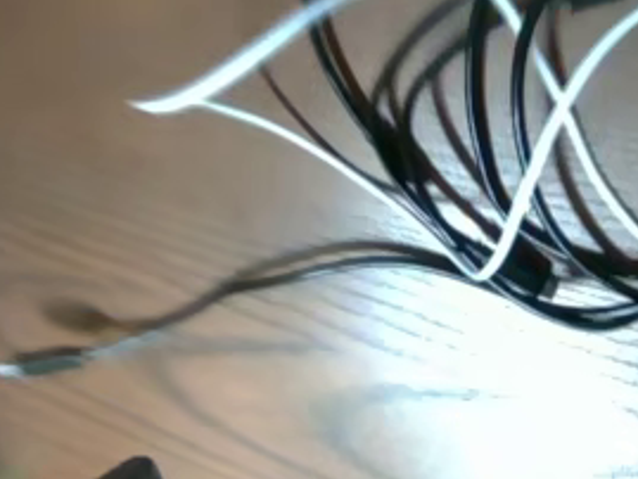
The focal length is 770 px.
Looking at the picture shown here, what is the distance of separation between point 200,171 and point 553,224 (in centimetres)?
15.4

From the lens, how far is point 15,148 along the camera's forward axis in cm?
38.8

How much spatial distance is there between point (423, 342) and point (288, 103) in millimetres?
114

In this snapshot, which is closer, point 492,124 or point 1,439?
point 492,124

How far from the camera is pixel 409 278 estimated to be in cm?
31.7

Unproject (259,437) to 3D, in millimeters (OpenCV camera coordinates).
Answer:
(-27, 97, 388)

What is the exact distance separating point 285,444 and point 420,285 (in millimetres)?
119

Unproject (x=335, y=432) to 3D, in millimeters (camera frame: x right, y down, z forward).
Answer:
(9, 91, 365)

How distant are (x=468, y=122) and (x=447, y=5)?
0.042m

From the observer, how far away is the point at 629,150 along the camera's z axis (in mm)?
259

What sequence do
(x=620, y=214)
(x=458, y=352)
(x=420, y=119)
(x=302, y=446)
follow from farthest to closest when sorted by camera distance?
(x=302, y=446) > (x=458, y=352) > (x=420, y=119) > (x=620, y=214)

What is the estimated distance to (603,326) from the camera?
11.27 inches

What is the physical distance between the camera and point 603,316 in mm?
285

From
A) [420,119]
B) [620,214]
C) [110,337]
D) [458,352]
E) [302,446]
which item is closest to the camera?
[620,214]

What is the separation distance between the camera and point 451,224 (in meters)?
0.300

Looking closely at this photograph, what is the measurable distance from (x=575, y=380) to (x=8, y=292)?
292 millimetres

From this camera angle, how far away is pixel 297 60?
1.002 feet

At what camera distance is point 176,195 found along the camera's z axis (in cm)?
35.6

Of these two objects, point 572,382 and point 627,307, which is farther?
point 572,382

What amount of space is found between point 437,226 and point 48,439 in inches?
10.85

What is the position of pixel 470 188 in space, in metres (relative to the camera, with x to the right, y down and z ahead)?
(0.059, -0.020, 0.291)

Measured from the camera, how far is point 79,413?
440mm
